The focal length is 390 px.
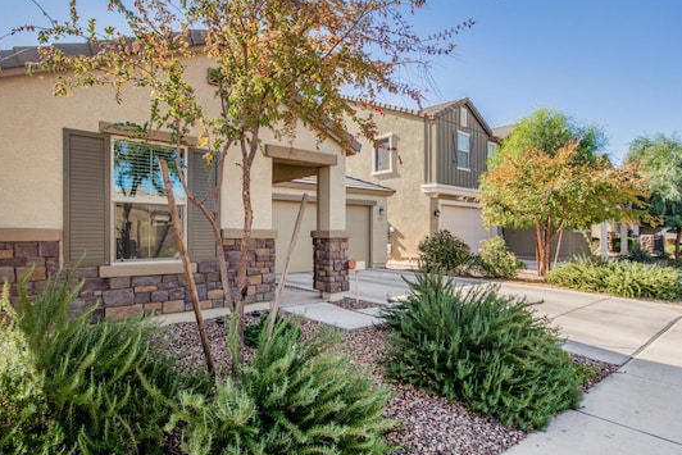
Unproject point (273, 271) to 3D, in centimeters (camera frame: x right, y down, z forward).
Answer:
(-114, 74, 658)

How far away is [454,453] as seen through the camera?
2797mm

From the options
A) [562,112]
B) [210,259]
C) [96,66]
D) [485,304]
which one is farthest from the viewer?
[562,112]

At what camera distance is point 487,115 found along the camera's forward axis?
19.0m

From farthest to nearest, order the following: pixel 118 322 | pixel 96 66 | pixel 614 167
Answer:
pixel 614 167 → pixel 96 66 → pixel 118 322

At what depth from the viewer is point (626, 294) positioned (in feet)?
30.3

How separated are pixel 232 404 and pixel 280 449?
342mm

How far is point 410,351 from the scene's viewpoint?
3788mm

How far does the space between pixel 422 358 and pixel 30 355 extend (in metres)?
3.09

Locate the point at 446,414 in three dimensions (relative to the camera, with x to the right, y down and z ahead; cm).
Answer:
(87, 154, 329)

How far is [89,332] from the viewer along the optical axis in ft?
8.07

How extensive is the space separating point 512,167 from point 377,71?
352 inches

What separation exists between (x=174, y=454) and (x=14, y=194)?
12.8 feet

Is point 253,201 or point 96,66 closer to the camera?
point 96,66

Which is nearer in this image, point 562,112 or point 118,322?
point 118,322

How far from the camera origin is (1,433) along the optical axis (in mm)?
1787

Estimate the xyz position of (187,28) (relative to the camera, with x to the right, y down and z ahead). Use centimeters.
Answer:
(-145, -188, 364)

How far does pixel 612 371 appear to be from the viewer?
4.62 m

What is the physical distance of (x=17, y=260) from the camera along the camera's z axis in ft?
14.4

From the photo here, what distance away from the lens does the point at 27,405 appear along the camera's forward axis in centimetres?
187

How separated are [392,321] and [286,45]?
3.16 m

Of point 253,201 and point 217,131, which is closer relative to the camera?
point 217,131

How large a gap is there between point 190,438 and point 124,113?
15.1ft
